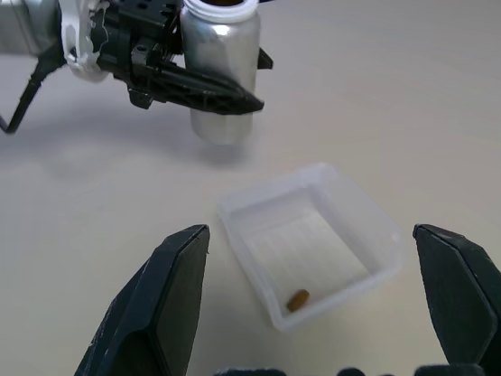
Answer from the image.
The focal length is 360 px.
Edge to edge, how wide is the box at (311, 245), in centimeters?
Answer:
12.4
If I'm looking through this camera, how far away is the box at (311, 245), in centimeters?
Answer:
28.5
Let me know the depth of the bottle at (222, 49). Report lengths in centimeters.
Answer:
23.4
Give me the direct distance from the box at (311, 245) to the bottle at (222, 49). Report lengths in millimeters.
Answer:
155
